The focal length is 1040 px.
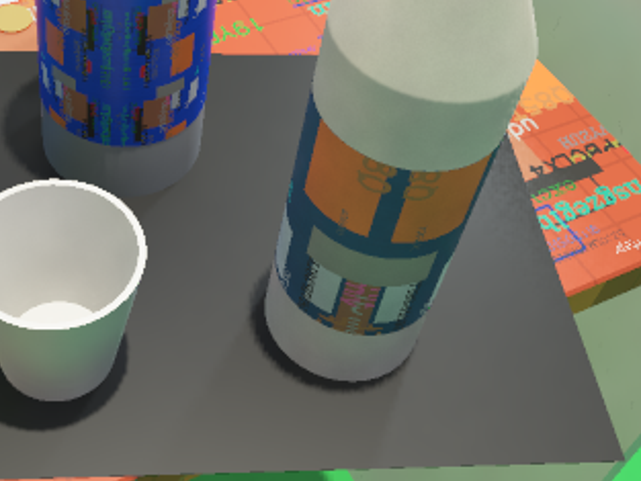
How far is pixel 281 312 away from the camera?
0.487 m

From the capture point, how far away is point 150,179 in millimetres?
537

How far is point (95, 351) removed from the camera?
432 millimetres

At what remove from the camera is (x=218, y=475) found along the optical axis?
1343 millimetres

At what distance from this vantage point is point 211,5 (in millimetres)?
479

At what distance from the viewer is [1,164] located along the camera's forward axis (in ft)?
1.779

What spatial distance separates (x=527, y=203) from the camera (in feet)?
1.926

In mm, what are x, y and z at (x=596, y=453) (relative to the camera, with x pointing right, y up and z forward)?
(124, -96, 499)

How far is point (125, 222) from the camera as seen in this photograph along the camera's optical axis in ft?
1.443

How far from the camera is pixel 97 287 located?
0.479 m
